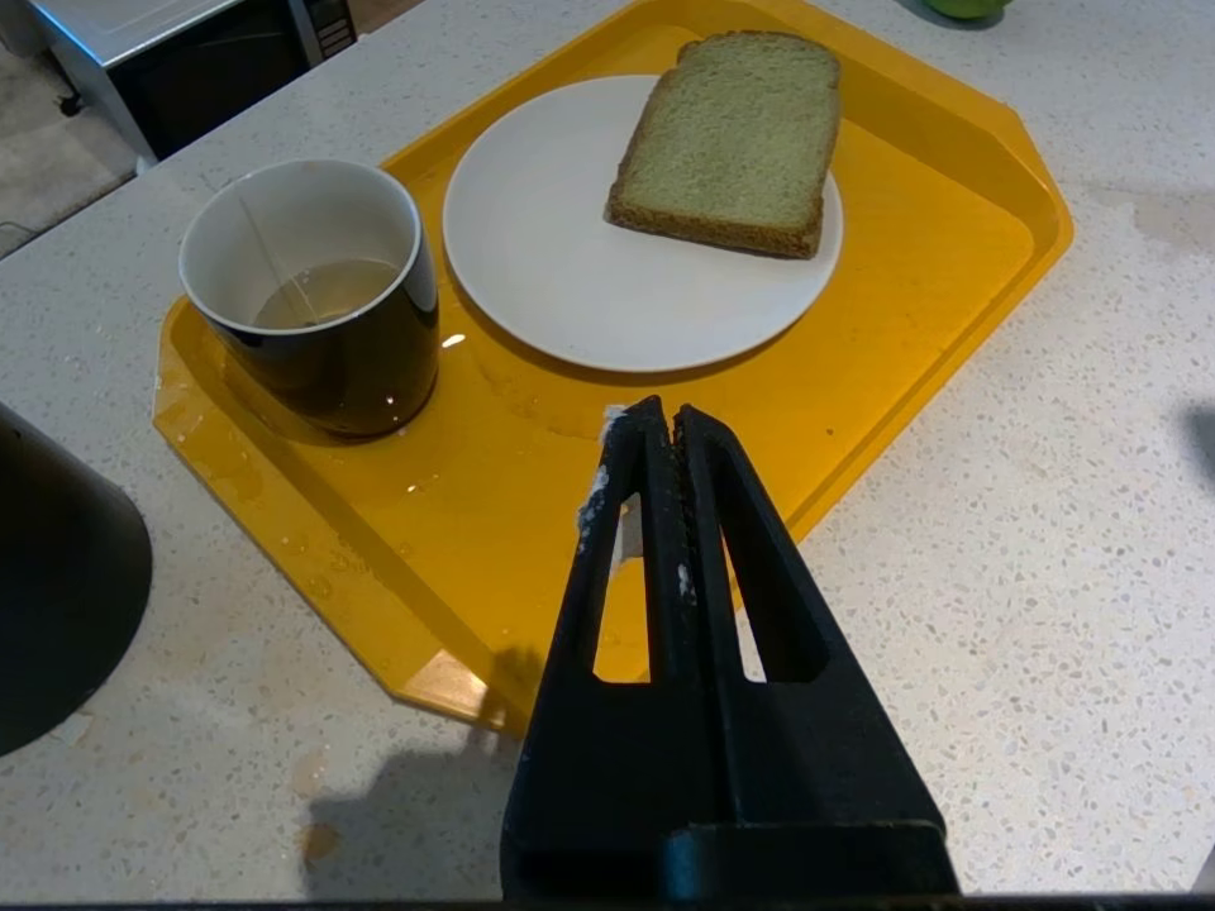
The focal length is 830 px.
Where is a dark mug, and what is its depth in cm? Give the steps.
Pixel: (336, 339)
Endpoints: (244, 177), (425, 403)
Apparent size = √((425 - 244)² + (403 - 177)²) = 290 px
Real size ≈ 11.4 cm
Distance from the camera = focal length × real size / apparent size = 830 × 11.4 / 290 = 32.6 cm
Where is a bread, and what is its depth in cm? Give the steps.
Pixel: (724, 166)
Endpoints: (639, 121), (832, 153)
Apparent size = √((832 - 639)² + (153 - 121)²) = 196 px
Real size ≈ 10.0 cm
Distance from the camera = focal length × real size / apparent size = 830 × 10.0 / 196 = 42.3 cm
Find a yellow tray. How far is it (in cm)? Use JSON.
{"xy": [415, 523], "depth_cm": 35.6}
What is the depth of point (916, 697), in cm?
32.0
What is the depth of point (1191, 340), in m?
0.402
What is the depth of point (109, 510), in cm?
33.1
